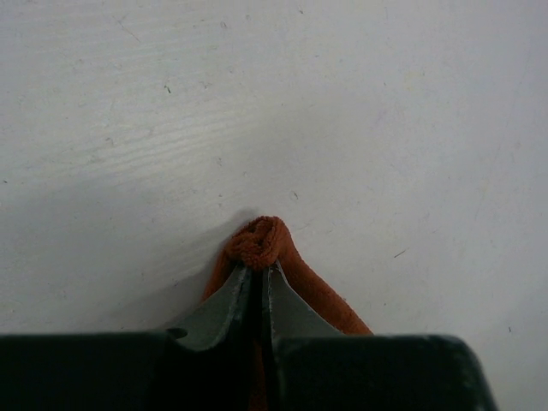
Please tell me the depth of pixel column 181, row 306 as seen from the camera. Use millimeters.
144 millimeters
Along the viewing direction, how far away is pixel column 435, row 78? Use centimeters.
21.5 centimeters
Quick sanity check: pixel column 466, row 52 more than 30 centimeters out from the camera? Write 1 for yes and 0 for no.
0
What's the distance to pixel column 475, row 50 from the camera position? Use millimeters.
234 millimeters
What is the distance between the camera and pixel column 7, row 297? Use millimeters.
116 millimeters
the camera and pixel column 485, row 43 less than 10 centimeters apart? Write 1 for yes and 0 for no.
0
